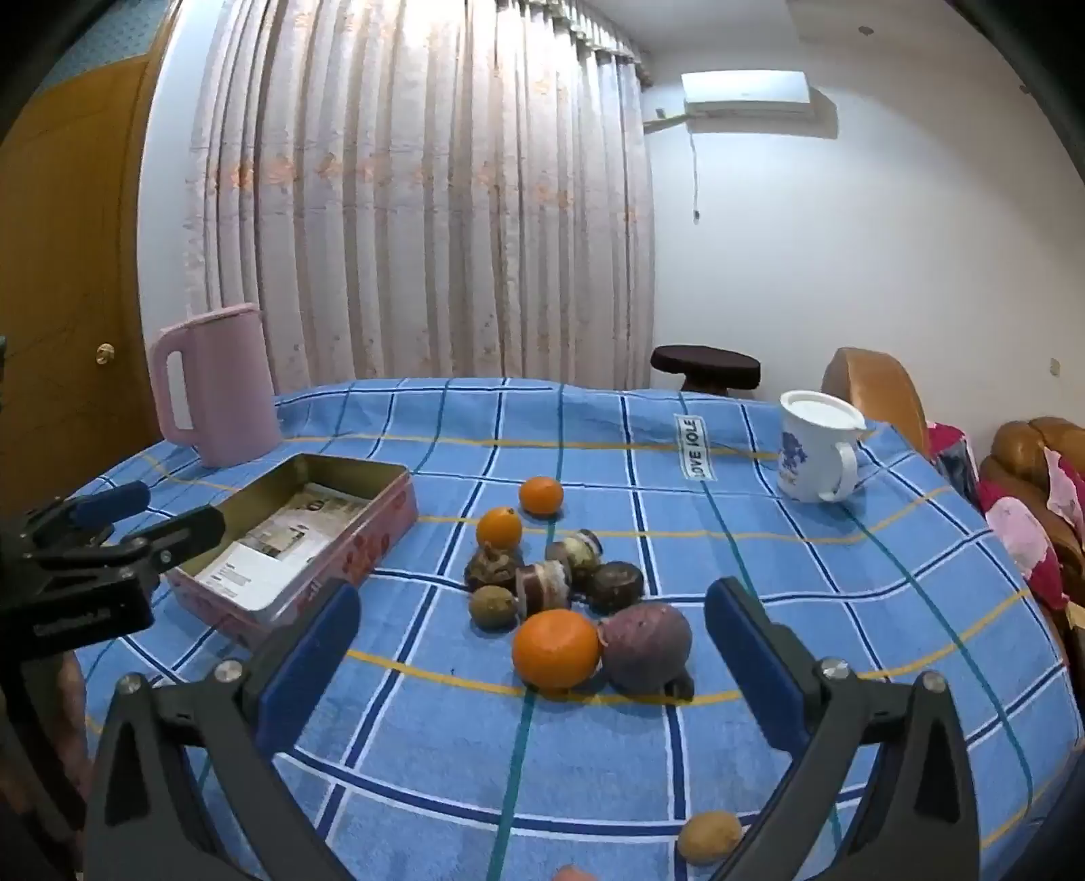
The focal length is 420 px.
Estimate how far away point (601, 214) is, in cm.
191.4
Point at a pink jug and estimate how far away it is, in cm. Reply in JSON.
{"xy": [224, 356], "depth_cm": 42.5}
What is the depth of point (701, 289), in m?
2.328
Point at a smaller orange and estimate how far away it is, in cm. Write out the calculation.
Position in the image: (540, 493)
Endpoints: (519, 496), (563, 496)
Apparent size = 563 − 519 = 44 px
True size ≈ 3.8 cm
Depth = focal length × true size / apparent size = 420 × 3.8 / 44 = 36.3 cm
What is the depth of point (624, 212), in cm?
206.4
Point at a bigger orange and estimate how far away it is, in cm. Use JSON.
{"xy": [555, 646], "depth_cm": 19.6}
